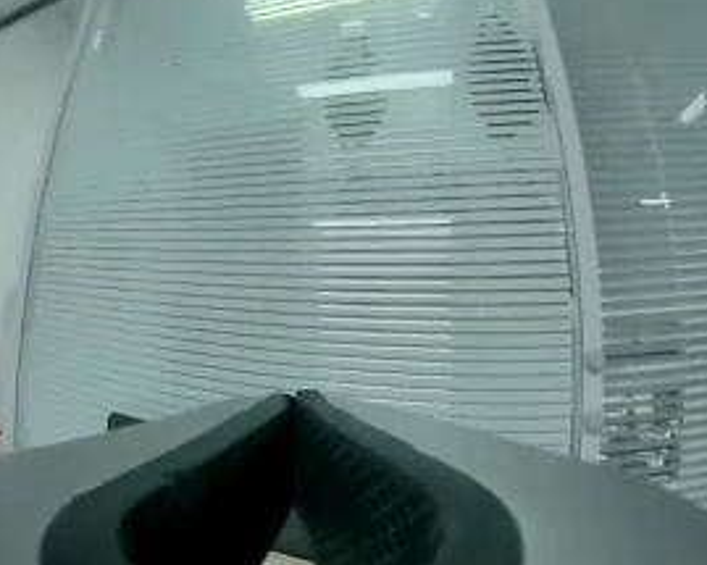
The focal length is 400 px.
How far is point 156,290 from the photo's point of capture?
845 millimetres

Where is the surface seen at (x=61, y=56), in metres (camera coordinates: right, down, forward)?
(-1.085, -0.807, 1.071)

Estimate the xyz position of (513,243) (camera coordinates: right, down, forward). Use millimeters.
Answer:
(292, -64, 714)

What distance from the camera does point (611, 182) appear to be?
2.243 feet

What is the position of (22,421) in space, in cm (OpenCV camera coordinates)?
(-90.9, 45.0, 90.9)

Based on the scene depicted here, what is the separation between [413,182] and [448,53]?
30.0 cm

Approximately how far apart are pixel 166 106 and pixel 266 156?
0.347 meters

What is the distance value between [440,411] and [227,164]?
66.7 cm

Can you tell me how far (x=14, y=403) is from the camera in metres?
0.897

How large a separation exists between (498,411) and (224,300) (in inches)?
22.11

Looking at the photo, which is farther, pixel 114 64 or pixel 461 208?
pixel 114 64

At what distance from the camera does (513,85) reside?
724 millimetres

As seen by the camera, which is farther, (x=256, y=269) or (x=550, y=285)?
(x=256, y=269)

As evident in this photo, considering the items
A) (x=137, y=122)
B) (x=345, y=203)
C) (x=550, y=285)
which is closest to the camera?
(x=550, y=285)

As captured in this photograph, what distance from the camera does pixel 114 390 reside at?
851mm

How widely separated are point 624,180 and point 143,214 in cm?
104.2

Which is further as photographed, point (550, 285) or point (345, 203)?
point (345, 203)

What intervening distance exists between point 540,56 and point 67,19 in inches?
65.63

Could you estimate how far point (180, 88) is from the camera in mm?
875

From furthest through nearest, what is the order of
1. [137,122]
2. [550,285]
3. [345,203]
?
[137,122] → [345,203] → [550,285]

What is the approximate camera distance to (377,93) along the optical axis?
776mm

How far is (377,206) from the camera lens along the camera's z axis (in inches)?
30.08

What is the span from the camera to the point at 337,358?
76.1 centimetres
